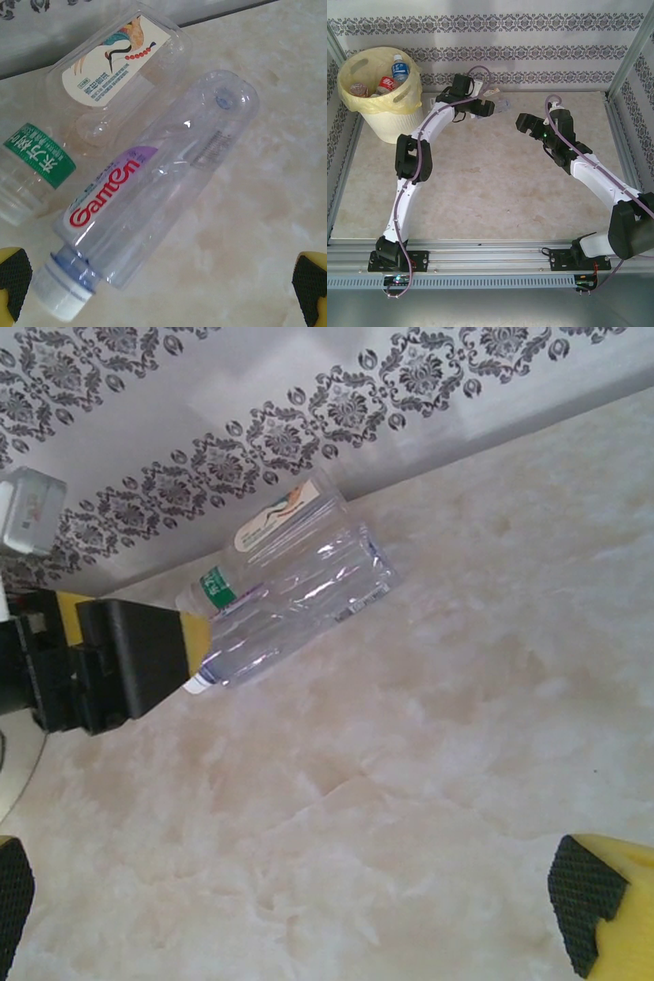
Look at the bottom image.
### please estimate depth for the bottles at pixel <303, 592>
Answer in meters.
0.39 m.

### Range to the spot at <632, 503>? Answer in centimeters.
34 cm.

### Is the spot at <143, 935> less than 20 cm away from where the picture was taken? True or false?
False.

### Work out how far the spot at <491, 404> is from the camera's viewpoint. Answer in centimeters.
42 cm.

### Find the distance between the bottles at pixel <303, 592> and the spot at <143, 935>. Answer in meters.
0.26 m.

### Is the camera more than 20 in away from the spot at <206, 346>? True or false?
False.

